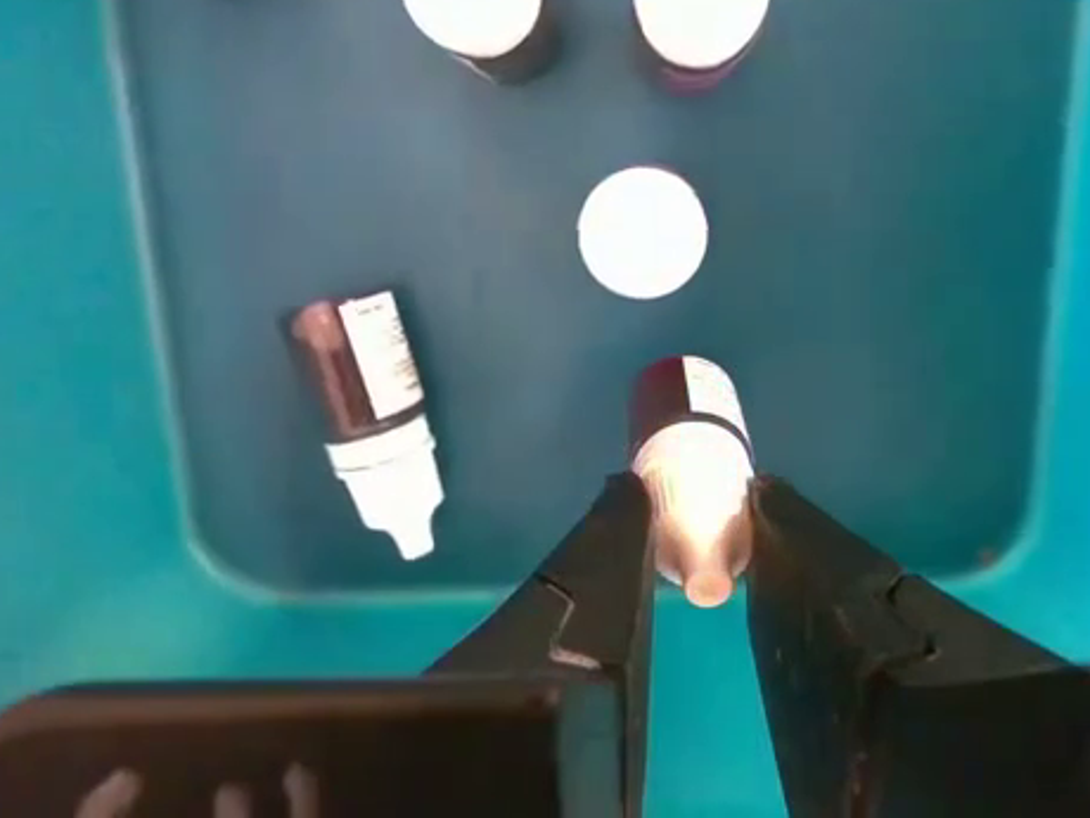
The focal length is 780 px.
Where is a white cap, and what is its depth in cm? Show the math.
Position in the image: (702, 1)
Endpoints: (638, 17), (764, 17)
Apparent size = 764 − 638 = 126 px
True size ≈ 1.6 cm
Depth = focal length × true size / apparent size = 780 × 1.6 / 126 = 9.9 cm
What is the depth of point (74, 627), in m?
0.127
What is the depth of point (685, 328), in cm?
14.5
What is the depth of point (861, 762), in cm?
6.4
